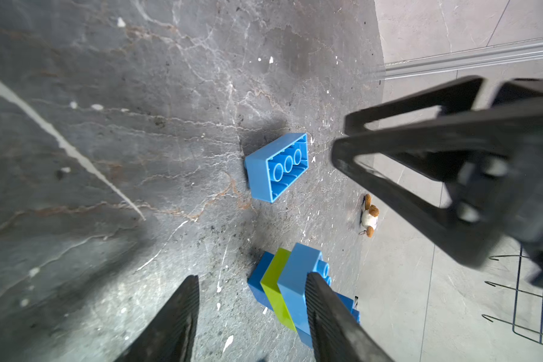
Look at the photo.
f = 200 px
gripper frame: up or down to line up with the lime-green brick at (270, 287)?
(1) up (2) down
2

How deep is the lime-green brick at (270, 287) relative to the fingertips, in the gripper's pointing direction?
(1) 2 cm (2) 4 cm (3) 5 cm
2

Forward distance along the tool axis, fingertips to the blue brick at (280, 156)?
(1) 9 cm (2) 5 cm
1

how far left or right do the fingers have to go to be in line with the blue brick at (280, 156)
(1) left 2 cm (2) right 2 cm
2

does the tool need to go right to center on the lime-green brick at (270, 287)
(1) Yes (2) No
1

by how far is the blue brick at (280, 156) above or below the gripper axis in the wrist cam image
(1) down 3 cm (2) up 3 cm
2

